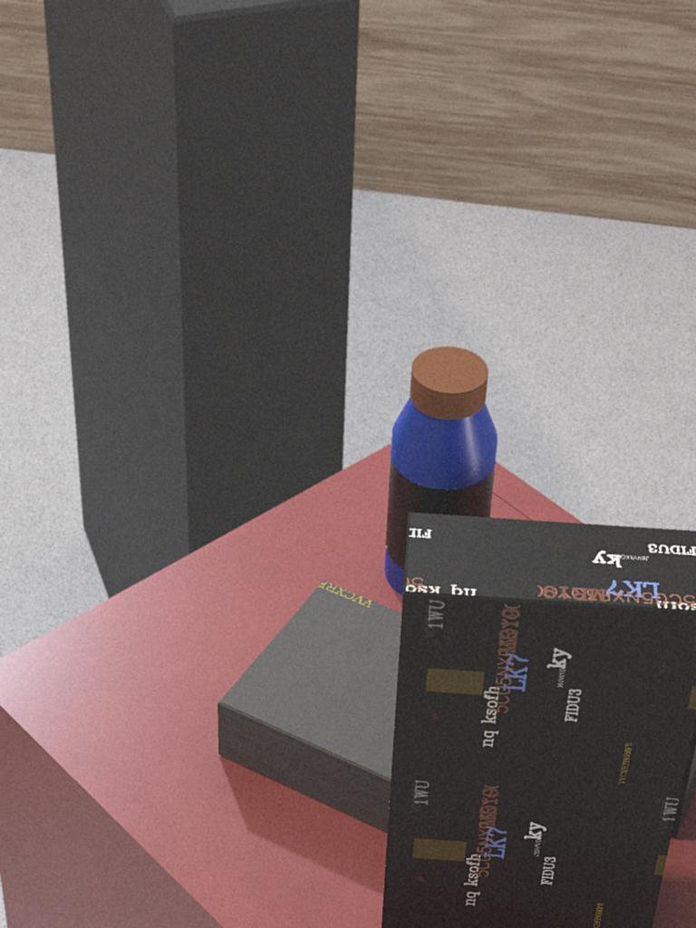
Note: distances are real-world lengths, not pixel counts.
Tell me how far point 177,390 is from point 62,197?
53.7cm

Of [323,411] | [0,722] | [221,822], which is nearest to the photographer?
[221,822]

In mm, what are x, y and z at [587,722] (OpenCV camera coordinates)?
(74, 80, 618)

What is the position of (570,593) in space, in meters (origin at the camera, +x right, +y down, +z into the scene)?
(0.066, 0.038, 0.589)

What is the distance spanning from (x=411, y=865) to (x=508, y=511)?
0.240 metres

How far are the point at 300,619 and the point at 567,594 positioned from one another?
0.678ft

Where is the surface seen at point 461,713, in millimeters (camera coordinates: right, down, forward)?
(35, 78, 619)

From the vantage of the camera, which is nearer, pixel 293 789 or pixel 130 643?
pixel 293 789

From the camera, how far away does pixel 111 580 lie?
8.283ft

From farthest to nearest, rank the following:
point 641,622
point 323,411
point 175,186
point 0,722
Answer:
point 323,411 > point 175,186 > point 0,722 > point 641,622

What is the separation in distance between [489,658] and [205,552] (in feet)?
0.877

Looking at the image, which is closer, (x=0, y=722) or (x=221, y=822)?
(x=221, y=822)

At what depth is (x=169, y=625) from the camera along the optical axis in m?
0.813

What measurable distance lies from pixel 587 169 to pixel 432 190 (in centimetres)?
26.3

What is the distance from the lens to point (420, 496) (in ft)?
2.596

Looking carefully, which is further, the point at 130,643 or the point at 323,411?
the point at 323,411

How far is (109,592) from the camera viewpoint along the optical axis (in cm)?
256.8

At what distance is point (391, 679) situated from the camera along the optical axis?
0.753 m

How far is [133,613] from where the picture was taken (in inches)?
32.21

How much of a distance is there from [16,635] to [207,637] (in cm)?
176.7

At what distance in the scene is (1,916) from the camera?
2.199 meters

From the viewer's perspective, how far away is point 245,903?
707mm

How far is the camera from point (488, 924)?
2.250 feet
